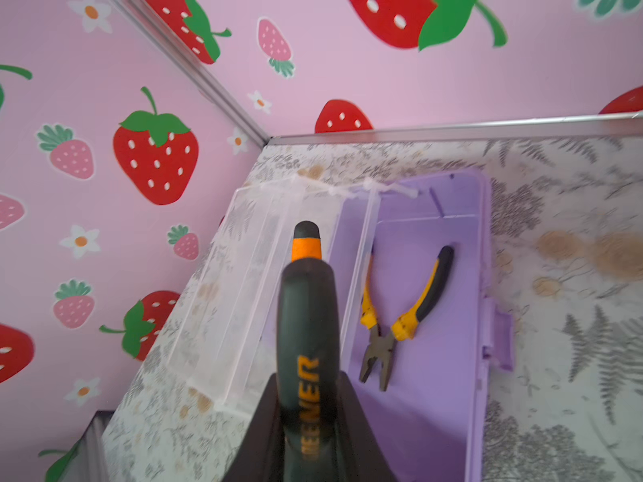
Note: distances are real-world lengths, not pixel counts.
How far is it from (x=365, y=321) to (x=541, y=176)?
0.23m

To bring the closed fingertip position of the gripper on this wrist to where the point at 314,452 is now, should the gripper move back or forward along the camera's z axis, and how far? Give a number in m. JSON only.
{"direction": "back", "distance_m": 0.030}

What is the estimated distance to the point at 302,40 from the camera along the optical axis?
0.40m

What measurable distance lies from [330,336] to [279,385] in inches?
0.72

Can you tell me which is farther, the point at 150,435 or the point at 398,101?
the point at 150,435

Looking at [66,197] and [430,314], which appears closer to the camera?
[430,314]

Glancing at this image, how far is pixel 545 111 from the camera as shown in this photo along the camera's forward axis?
324mm

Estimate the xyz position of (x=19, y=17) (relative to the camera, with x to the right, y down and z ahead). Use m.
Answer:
(-0.482, -0.334, 0.401)

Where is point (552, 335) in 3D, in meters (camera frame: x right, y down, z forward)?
(0.192, 0.074, 0.236)

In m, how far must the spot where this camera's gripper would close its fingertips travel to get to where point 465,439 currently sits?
0.22

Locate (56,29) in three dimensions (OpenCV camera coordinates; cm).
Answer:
(-45.1, -33.8, 43.1)

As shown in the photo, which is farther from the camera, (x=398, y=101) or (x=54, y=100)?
(x=54, y=100)

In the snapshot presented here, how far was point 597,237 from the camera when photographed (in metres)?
0.25

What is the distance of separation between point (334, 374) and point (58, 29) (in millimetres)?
689

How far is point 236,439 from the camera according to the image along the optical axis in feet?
1.20

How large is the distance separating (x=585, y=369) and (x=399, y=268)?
17.0 centimetres

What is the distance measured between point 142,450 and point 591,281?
26.04 inches

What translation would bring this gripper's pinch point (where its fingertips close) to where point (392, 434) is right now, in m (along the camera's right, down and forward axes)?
(0.073, 0.127, 0.173)

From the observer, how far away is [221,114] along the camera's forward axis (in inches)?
25.81

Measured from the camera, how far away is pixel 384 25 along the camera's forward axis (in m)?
0.33

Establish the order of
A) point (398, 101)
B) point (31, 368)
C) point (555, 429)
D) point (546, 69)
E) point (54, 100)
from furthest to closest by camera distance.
point (31, 368), point (54, 100), point (398, 101), point (546, 69), point (555, 429)

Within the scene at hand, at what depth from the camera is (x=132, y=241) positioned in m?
0.58

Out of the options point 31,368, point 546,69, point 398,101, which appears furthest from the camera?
point 31,368

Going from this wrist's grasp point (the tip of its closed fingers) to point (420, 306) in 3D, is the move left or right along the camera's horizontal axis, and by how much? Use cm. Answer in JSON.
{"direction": "right", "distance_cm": 10.7}

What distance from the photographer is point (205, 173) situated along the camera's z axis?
0.66 meters

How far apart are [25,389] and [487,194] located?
82.8 centimetres

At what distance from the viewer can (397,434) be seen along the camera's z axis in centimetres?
26.5
